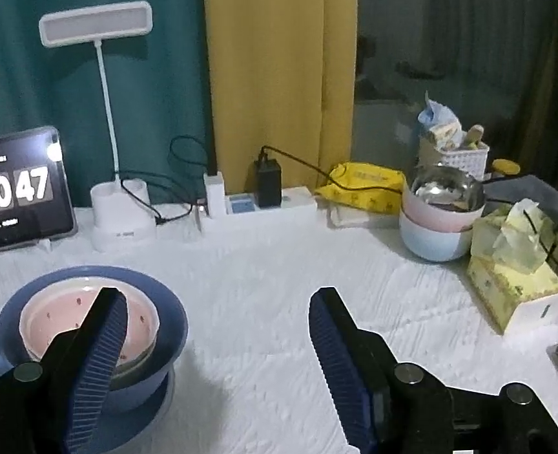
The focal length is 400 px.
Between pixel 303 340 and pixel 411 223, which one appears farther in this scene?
pixel 411 223

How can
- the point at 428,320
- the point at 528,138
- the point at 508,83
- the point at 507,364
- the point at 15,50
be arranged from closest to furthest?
the point at 507,364 < the point at 428,320 < the point at 15,50 < the point at 508,83 < the point at 528,138

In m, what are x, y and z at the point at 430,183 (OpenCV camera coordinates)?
(0.213, -0.056, 0.526)

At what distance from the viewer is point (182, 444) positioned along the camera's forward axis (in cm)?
30.4

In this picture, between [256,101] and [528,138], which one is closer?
[256,101]

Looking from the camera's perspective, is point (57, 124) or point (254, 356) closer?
point (254, 356)

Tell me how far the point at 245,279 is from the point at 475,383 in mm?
310

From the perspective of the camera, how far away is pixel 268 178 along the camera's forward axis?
0.593m

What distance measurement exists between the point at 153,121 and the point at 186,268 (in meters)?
0.241

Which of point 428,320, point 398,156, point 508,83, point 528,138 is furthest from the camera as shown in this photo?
point 528,138

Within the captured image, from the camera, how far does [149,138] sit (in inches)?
23.46

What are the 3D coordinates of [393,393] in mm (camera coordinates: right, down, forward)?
(26, 37, 80)

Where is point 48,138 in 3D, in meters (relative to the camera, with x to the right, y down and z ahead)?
(-0.362, -0.137, 0.539)

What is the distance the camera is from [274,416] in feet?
1.109

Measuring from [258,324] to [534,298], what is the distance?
0.317m

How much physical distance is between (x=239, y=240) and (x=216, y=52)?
277mm

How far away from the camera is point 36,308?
299 mm

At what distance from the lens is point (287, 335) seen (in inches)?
16.83

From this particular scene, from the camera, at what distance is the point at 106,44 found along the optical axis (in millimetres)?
483

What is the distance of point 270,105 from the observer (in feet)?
1.893

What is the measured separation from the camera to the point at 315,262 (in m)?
0.542

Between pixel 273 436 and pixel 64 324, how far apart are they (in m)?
0.217

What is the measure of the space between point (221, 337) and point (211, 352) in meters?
0.022
